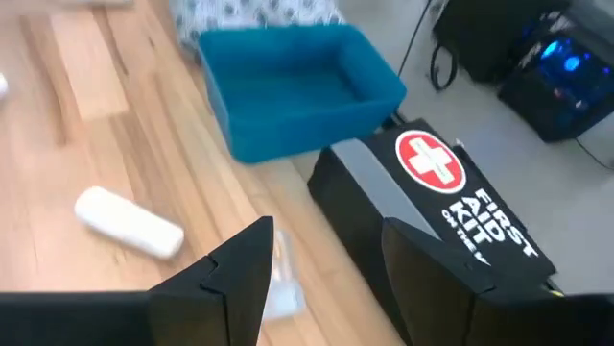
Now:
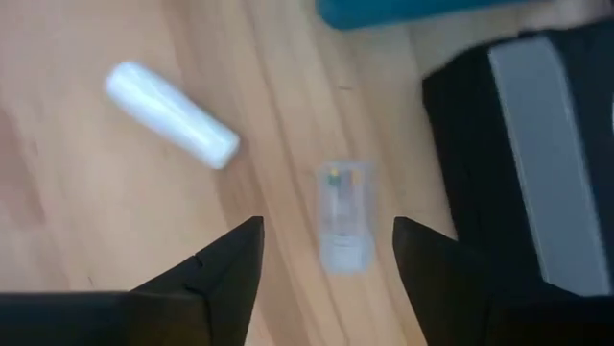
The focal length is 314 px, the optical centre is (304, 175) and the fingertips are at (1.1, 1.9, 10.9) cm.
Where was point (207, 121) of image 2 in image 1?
[156, 218]
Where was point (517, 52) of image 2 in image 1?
[345, 144]
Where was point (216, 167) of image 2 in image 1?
[164, 256]
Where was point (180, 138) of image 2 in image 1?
[136, 231]
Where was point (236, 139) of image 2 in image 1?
[181, 231]
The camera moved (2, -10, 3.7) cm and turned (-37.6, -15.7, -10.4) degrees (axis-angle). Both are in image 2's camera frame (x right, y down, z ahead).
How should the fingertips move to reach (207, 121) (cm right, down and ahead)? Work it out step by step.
Same point in image 1: (156, 218)
Lens distortion: small
Corrected for the turn = (156, 218) rotated by (37.6, 15.7, 10.4) degrees = (253, -22)
Parallax in y = -22 - 121 = -143 px
Pixels from centre = -22 - 175 = -197 px
Depth = (focal length × move down - pixels from centre × move ahead) / parallax = (314 × (-10) - (-197) × 3.7) / (-143) = (-3140 - (-728.9)) / (-143) = -2411.1 / (-143) = 16.9 cm
Right of the camera = (x - centre x) × depth / focal length = (207 - 304) × 16.9 / 314 = -5.2 cm
Down from the camera = (y - centre y) × depth / focal length = (121 - 175) × 16.9 / 314 = -2.9 cm
Offset = (right, down, depth) - fingertips = (-5.2, -2.9, 16.9) - (1.1, 1.9, 10.9) = (-6.3, -4.8, 6.0) cm
Between the fingers? no
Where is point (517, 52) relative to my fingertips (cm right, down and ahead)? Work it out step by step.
Same point in image 1: (345, 144)
Lens distortion: small
Corrected for the turn = (345, 144) rotated by (37.6, 15.7, 10.4) degrees = (509, -114)
Parallax in y = -114 - 52 = -166 px
Pixels from centre = -114 - 175 = -289 px
Depth = (focal length × move down - pixels from centre × move ahead) / parallax = (314 × (-10) - (-289) × 3.7) / (-166) = (-3140 - (-1069.3)) / (-166) = -2070.7 / (-166) = 12.5 cm
Right of the camera ≈ 8.6 cm
Down from the camera ≈ -5.0 cm
Offset = (right, down, depth) - fingertips = (8.6, -5.0, 12.5) - (1.1, 1.9, 10.9) = (7.5, -6.9, 1.6) cm
Between the fingers? no
